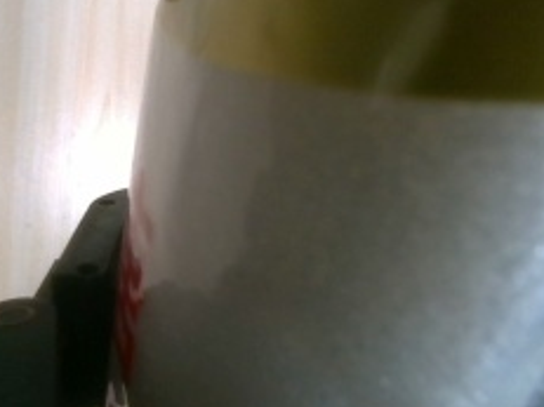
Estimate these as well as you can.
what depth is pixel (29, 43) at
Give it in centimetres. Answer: Pixel (29, 43) sits about 22.9 cm away.
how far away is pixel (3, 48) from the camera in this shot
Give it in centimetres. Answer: Its depth is about 21.3 cm.
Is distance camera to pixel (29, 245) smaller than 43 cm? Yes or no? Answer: yes
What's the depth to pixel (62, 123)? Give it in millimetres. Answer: It's about 254 mm away.
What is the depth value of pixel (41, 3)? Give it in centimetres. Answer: That's 23.7 cm.
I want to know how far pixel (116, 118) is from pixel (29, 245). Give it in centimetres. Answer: I'd say 10.5 cm.
